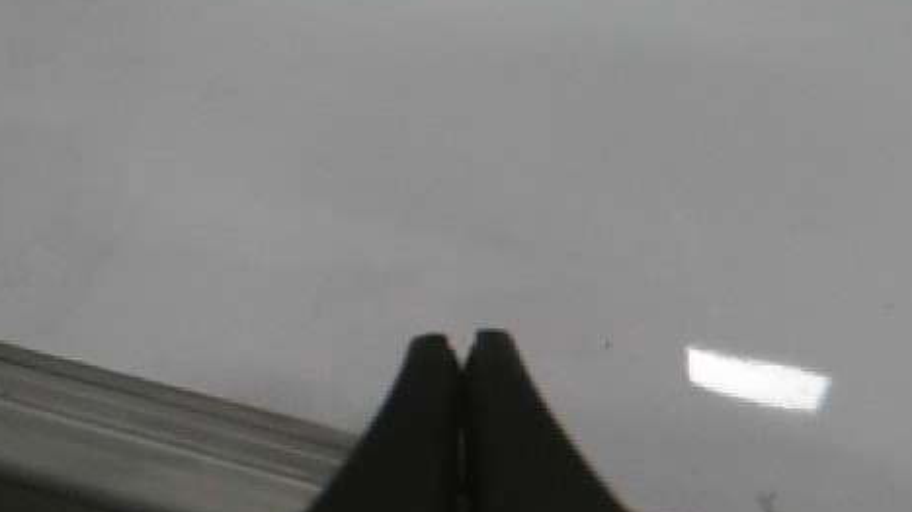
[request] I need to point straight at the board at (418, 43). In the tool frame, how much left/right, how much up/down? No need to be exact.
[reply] left: 0.01 m, up: 0.03 m
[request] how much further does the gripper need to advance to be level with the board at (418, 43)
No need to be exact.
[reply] 0.06 m
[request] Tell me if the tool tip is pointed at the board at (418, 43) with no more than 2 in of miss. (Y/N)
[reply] Y
